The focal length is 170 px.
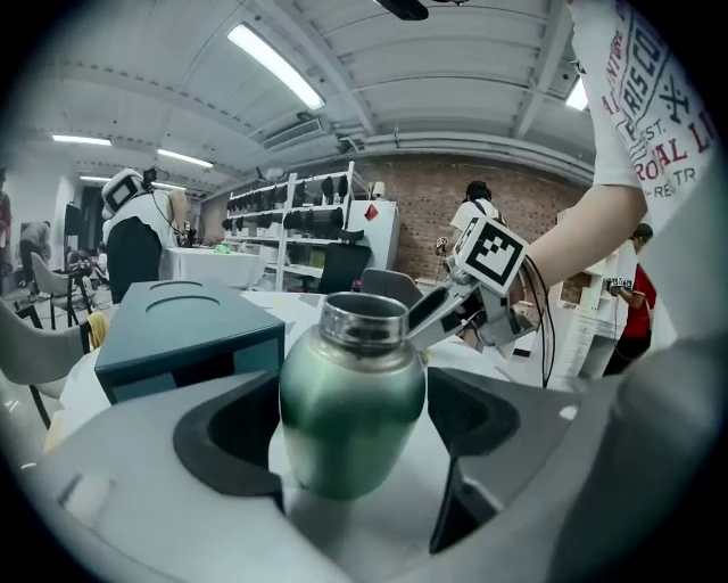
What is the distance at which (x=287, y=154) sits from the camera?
2548mm

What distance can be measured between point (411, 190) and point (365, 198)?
2.235 feet

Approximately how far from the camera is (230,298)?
0.615 feet

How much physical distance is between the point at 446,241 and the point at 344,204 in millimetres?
1219

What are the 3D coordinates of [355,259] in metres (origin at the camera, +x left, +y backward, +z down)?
(0.048, -1.790, -0.297)

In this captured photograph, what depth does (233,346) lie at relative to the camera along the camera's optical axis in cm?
11.0

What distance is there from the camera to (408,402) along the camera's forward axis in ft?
0.213

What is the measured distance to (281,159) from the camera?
2.758 meters

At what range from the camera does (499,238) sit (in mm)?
148

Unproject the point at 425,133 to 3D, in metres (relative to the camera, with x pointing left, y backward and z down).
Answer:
(-0.807, -1.603, -1.879)

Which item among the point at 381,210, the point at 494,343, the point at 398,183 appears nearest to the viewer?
the point at 494,343

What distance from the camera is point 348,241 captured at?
6.259 feet

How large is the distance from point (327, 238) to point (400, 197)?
1.215 m

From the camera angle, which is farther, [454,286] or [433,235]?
[433,235]

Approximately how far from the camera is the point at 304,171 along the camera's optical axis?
2884 mm

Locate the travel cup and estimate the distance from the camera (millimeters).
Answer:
(350, 404), 60 millimeters

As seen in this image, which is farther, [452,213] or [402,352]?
[452,213]

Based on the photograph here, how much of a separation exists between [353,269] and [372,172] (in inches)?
69.07
